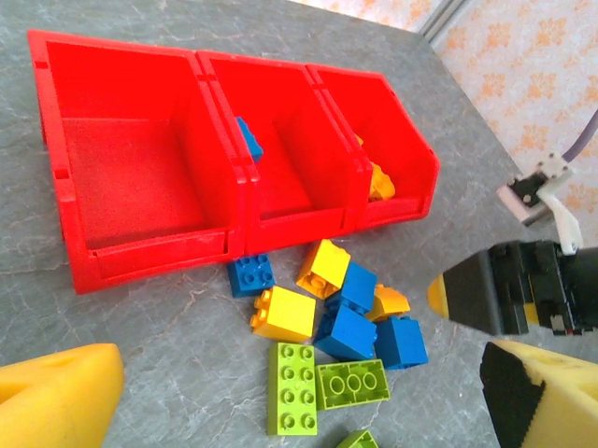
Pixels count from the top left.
If this photo were printed on clear film and viewed from the front, would the blue brick seen at (399, 345) be on the left or right of the studs-up green brick seen at (291, 373)?
right
As the camera sees it, on which side, left or right, is the blue brick seen at (399, 345) free to be touched without a sideways swipe also catching the studs-up green brick seen at (291, 373)?
right
